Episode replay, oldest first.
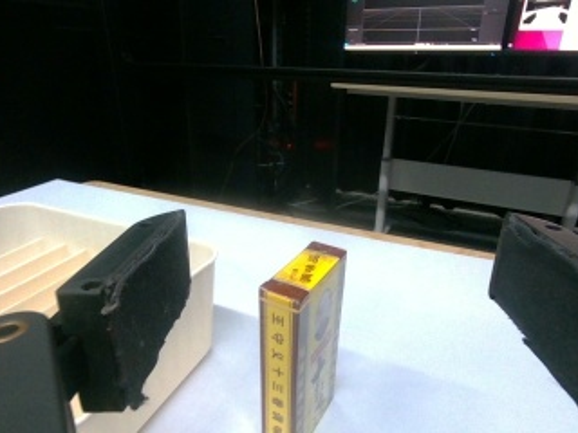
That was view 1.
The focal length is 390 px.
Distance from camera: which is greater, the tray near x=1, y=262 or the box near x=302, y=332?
Of the tray near x=1, y=262 and the box near x=302, y=332, the camera is farther from the tray.

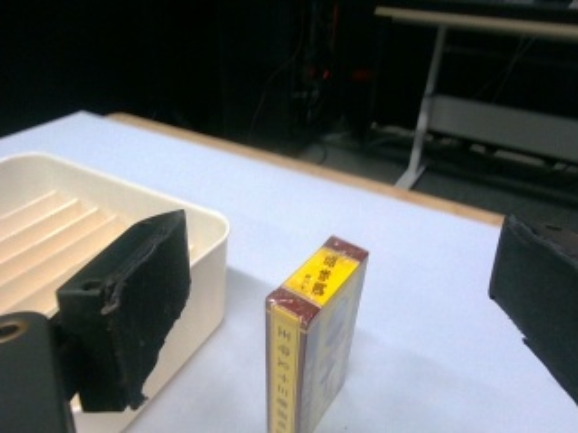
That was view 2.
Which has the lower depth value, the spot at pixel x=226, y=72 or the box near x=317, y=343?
For the spot at pixel x=226, y=72 versus the box near x=317, y=343, closer to the camera is the box near x=317, y=343.

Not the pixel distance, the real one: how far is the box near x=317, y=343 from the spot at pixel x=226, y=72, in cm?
The distance separating the box near x=317, y=343 and the spot at pixel x=226, y=72 is roughly 167.1 centimetres.

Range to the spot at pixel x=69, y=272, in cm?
The range from the camera to the spot at pixel x=69, y=272 is 27.8 centimetres.

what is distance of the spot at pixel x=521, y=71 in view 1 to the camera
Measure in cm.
The distance from the camera to the spot at pixel x=521, y=71 in view 1 is 202.7 centimetres.

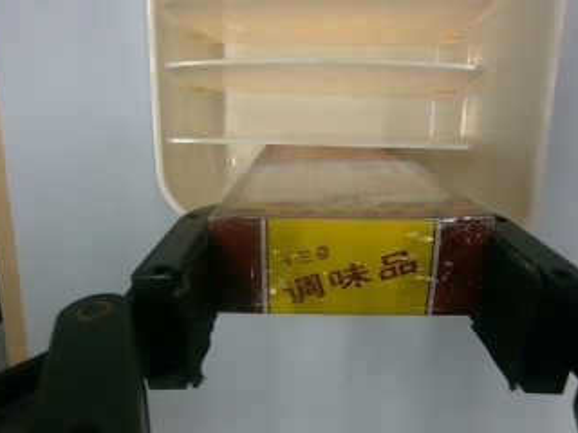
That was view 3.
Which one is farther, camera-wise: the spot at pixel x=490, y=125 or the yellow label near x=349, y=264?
Of the pair the spot at pixel x=490, y=125 and the yellow label near x=349, y=264, the one farther out is the spot at pixel x=490, y=125.

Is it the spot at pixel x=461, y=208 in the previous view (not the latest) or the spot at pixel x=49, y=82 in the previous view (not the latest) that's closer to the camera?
Depth-wise, of the spot at pixel x=461, y=208 in the previous view (not the latest) and the spot at pixel x=49, y=82 in the previous view (not the latest), the nearer is the spot at pixel x=461, y=208 in the previous view (not the latest).

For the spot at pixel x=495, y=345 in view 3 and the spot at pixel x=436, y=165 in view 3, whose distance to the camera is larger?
Comparing the spot at pixel x=495, y=345 in view 3 with the spot at pixel x=436, y=165 in view 3, the object at greater depth is the spot at pixel x=436, y=165 in view 3.

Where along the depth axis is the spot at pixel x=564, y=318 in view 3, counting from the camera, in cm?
From the lens, the spot at pixel x=564, y=318 in view 3 is about 6.7 centimetres away.

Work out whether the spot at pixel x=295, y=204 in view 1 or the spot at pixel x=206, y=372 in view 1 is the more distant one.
Of the two, the spot at pixel x=295, y=204 in view 1 and the spot at pixel x=206, y=372 in view 1, the farther is the spot at pixel x=295, y=204 in view 1.

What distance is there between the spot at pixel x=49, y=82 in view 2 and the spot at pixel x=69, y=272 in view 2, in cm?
The spot at pixel x=49, y=82 in view 2 and the spot at pixel x=69, y=272 in view 2 are 120.3 centimetres apart.

